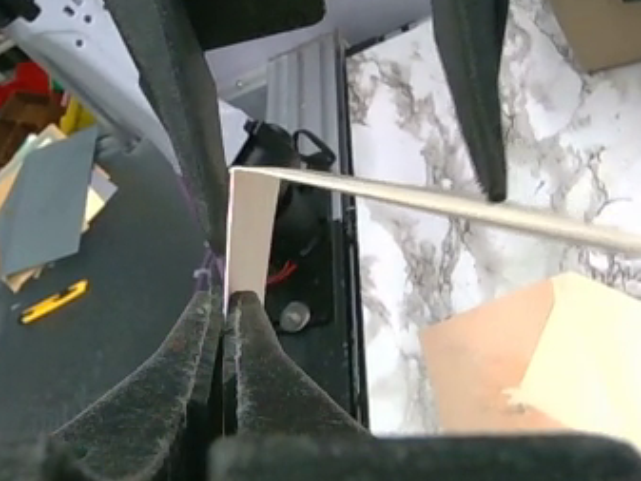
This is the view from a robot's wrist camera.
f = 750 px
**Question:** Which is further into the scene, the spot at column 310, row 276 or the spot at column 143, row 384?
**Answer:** spot at column 310, row 276

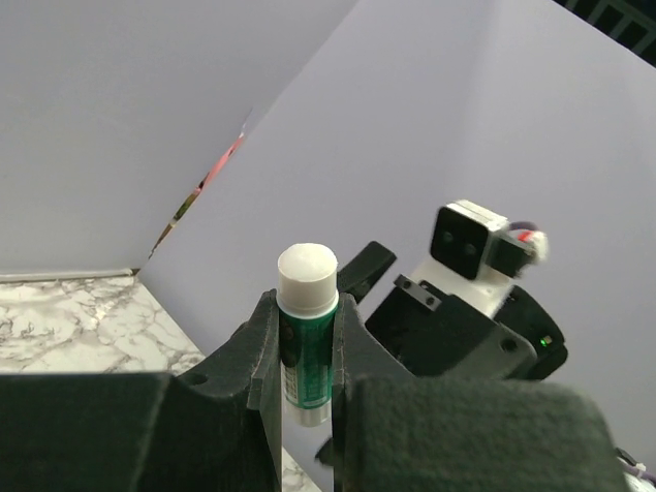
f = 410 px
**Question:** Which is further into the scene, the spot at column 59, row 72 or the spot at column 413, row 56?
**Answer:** spot at column 413, row 56

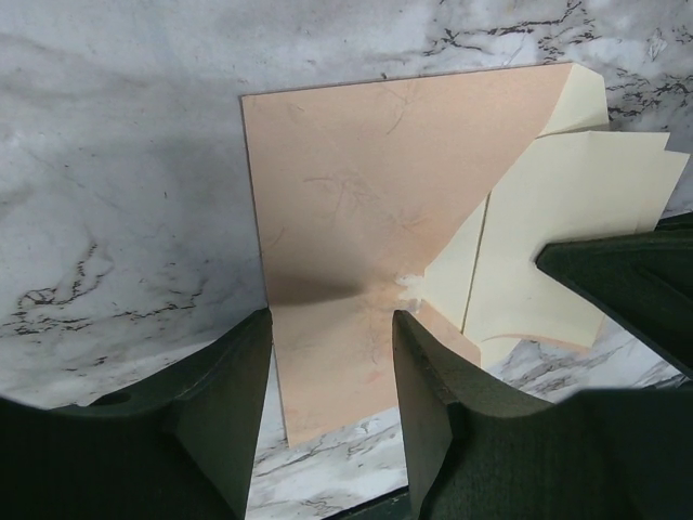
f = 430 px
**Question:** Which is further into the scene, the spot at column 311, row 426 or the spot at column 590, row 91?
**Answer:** spot at column 311, row 426

